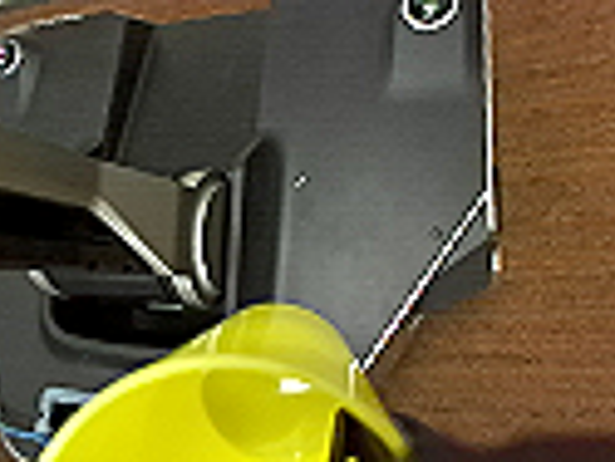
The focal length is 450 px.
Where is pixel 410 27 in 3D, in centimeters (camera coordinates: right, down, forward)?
(10.4, -20.5, 44.7)

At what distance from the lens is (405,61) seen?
1.452 feet

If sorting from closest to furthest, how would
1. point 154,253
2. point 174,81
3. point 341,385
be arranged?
point 341,385 < point 154,253 < point 174,81

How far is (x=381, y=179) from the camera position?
42.2cm

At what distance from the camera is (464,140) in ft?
1.359

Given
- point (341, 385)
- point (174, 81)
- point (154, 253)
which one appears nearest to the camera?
point (341, 385)

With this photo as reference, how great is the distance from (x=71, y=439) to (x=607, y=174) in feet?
2.313

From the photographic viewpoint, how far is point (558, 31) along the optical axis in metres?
0.649

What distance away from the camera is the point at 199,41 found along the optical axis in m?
0.563

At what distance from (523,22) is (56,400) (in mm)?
791

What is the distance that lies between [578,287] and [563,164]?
0.175 metres

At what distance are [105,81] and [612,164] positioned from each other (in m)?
0.679

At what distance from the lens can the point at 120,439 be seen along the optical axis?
128 millimetres

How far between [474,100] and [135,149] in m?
0.387

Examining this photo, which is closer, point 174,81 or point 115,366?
point 115,366

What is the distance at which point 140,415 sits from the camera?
0.429ft

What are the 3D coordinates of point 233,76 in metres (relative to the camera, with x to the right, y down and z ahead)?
(-0.088, -0.185, 0.529)

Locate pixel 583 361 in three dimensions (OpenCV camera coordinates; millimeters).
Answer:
(389, 185, 630)

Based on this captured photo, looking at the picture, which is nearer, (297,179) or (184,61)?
(297,179)

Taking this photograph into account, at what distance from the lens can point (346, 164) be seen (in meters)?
0.432

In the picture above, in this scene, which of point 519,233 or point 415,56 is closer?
point 415,56

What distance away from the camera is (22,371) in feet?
1.577

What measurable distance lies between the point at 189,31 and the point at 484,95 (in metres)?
0.379
